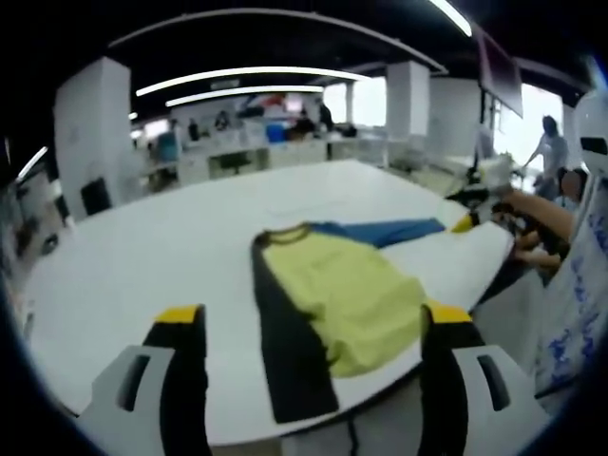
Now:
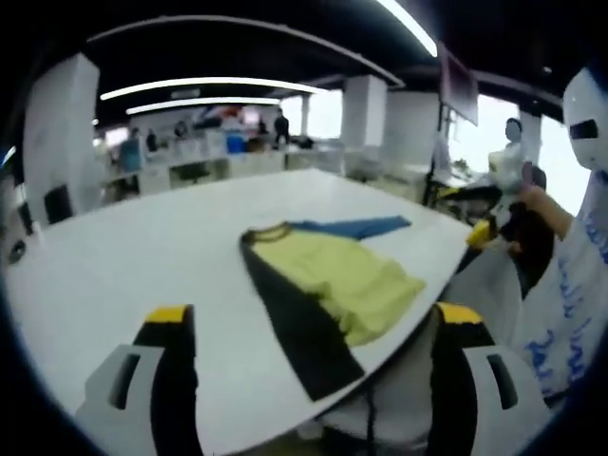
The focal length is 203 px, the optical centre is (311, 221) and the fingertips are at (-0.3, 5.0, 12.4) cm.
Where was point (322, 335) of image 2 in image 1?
[307, 360]
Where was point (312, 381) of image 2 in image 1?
[282, 404]
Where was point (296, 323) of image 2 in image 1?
[284, 342]
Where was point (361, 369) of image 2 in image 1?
[337, 403]
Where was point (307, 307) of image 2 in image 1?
[296, 328]
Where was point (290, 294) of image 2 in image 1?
[283, 310]
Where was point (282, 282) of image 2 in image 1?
[278, 296]
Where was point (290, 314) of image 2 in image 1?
[279, 332]
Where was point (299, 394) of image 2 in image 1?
[266, 414]
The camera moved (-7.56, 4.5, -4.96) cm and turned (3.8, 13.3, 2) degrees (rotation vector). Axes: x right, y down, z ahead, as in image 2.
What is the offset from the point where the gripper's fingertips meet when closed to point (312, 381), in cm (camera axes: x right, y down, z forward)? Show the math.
Match in image 1: (282, 404)
Lens distortion: too large to triangulate
Depth: about 20.9 cm
Right of the camera: about 0.1 cm
Down from the camera: about 21.4 cm
Offset = (right, down, depth) - fingertips = (0.1, 21.4, 20.9) - (-0.3, 5.0, 12.4) = (0.4, 16.4, 8.5) cm
Between the fingers? no
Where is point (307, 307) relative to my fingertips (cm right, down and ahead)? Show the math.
Match in image 1: (296, 328)
Lens distortion: small
Without the rotation = (296, 328) rotated by (-3.8, -13.3, -2) degrees = (250, 353)
Shift in x = 250 - 307 = -57 px
Pixels from centre = 250 - 311 = -61 px
Depth = (focal length * move right - pixels from centre * move ahead) / shift = (203 * (-7.56) - (-61) * (-4.96)) / (-57) = (-1534.68 - 302.56) / (-57) = -1837.24 / (-57) = 32.2 cm
Right of the camera: about -0.7 cm
Down from the camera: about 14.5 cm
Offset = (right, down, depth) - fingertips = (-0.7, 14.5, 32.2) - (-0.3, 5.0, 12.4) = (-0.4, 9.5, 19.8) cm
Between the fingers? no
